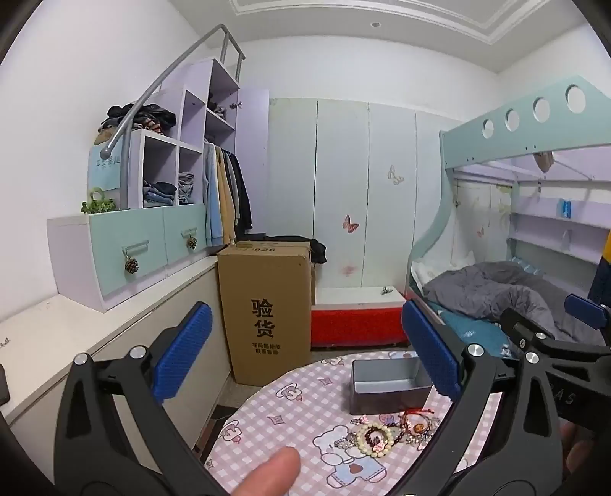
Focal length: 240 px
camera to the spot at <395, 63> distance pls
1.49 metres.
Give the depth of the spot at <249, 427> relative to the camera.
0.29 metres.
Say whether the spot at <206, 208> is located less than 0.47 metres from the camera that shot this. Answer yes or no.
No.
